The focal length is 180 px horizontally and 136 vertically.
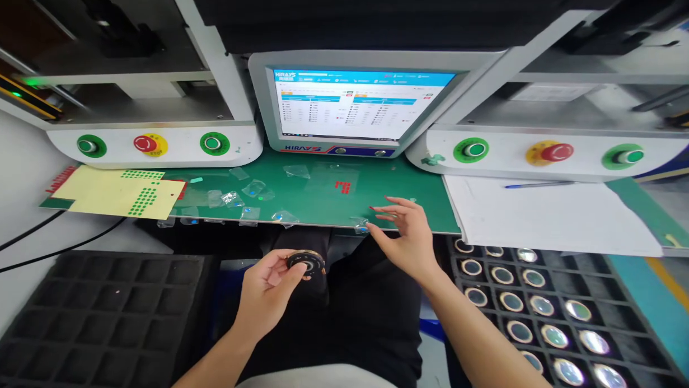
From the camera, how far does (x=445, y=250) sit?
1.792 feet

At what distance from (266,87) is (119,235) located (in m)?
0.741

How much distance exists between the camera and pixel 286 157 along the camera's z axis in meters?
0.393

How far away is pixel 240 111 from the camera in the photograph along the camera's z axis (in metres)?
0.273

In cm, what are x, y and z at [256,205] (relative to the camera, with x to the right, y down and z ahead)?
(-17.2, 3.0, 31.9)

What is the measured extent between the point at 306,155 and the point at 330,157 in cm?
5.4

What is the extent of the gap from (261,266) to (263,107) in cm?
30.1

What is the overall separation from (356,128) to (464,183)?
0.273 meters

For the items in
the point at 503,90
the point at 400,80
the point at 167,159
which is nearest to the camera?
the point at 400,80

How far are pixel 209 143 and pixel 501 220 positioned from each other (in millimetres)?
572

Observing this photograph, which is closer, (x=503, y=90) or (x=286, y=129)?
(x=286, y=129)

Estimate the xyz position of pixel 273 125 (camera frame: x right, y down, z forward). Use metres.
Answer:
(-0.127, -0.164, 0.301)

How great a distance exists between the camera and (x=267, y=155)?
0.387 meters

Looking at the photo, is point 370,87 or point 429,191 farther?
point 429,191

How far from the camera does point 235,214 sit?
300 mm

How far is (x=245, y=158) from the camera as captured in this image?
335 millimetres

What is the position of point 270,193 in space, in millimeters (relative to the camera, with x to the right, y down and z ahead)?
(-150, -2, 339)

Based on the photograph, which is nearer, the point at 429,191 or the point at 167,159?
the point at 167,159

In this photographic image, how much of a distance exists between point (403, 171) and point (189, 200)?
0.458 m

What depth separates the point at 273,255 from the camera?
19.9 centimetres

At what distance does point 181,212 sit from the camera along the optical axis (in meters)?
0.275

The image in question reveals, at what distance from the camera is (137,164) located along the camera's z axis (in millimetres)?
271

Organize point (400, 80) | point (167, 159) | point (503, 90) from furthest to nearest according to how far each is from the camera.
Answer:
1. point (503, 90)
2. point (167, 159)
3. point (400, 80)
